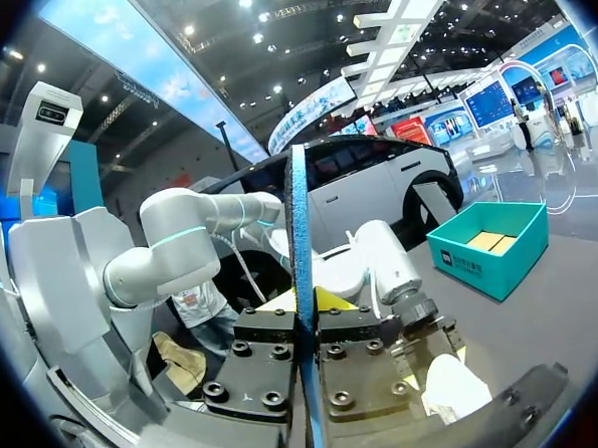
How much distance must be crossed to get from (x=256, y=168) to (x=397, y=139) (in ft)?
6.407

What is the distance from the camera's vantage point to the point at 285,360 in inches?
2.74

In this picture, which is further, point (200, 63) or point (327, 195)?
point (200, 63)

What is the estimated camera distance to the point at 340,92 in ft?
18.854

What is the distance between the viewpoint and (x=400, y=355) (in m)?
0.300

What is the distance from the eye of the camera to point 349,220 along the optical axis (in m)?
2.627

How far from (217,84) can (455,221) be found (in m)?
6.598

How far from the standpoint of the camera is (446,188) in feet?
8.203

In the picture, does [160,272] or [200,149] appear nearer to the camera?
[160,272]

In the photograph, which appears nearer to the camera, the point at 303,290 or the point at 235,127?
the point at 303,290

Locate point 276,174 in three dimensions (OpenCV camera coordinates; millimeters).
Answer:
(-296, -657, 2764)

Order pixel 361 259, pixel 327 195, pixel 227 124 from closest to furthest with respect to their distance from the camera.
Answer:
pixel 361 259 < pixel 327 195 < pixel 227 124

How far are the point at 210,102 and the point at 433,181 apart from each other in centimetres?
603.8

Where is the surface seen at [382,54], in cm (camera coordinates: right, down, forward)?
(274.3, -561.3, 503.0)

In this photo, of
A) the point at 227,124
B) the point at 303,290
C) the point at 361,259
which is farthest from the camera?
the point at 227,124

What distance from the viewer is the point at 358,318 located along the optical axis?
8.2 cm

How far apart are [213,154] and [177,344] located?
6108mm

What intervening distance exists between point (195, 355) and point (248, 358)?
1907 mm

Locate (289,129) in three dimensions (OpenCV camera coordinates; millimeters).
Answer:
(-303, -2971, 6225)

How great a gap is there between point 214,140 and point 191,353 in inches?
255.60

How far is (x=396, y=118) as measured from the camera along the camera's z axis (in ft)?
20.731

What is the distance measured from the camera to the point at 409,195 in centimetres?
252.1

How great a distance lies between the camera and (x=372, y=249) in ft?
1.414
